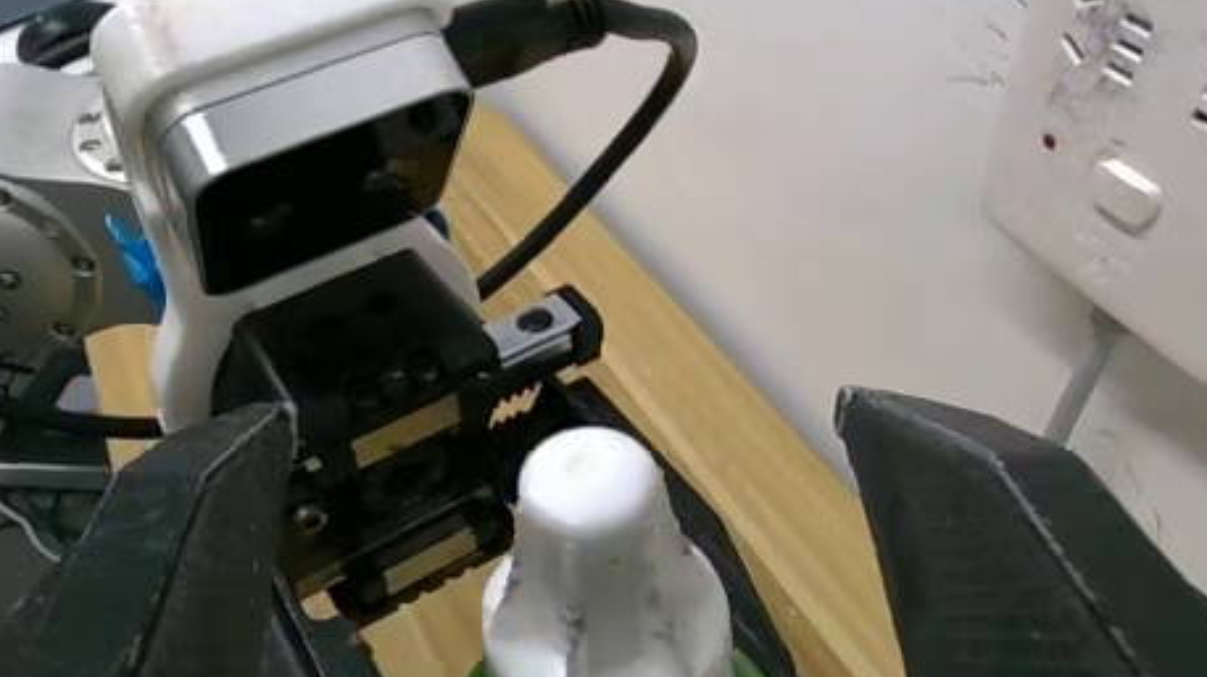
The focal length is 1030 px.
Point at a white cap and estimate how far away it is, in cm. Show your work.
Position in the image: (607, 646)
Endpoints: (486, 622), (728, 622)
Apparent size = 728 − 486 = 242 px
True size ≈ 2.6 cm
Depth = focal length × true size ÷ apparent size = 1030 × 2.6 ÷ 242 = 11.1 cm
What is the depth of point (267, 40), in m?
0.135
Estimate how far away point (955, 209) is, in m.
0.343
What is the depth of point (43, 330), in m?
0.258
